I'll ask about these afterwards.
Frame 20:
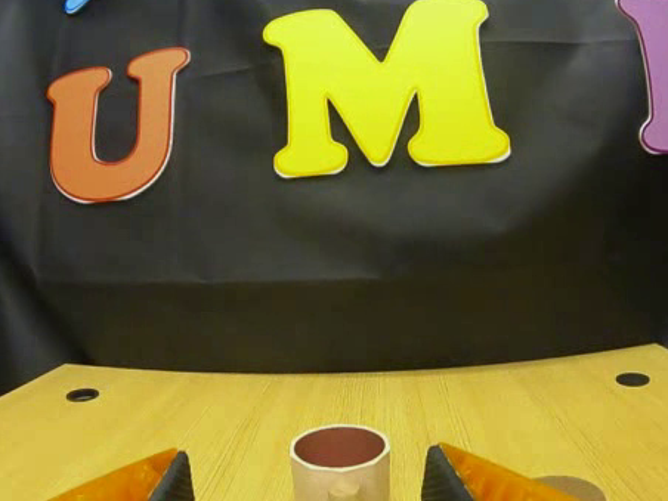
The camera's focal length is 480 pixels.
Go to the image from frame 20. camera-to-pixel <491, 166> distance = 25 inches
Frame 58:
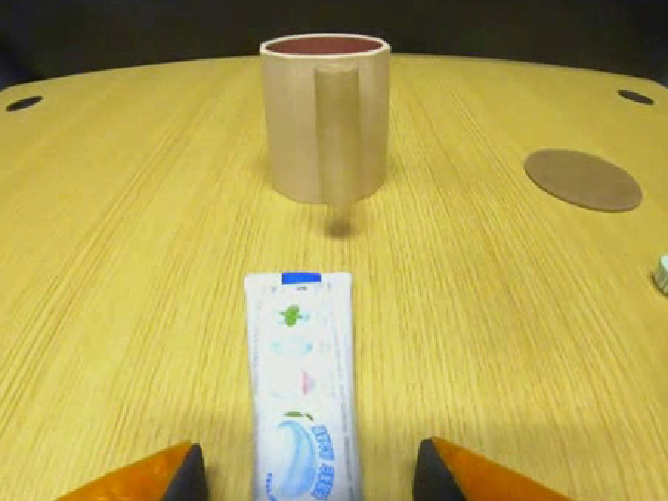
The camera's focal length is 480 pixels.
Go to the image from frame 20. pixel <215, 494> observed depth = 15 inches
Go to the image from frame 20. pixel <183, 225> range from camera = 27 inches
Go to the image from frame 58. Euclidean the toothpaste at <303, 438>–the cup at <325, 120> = 6 inches
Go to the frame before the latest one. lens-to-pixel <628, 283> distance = 25 inches
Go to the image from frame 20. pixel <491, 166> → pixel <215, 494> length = 23 inches
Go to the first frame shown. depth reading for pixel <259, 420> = 21 inches
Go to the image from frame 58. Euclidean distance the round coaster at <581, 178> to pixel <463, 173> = 4 inches
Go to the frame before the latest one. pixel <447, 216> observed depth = 25 inches
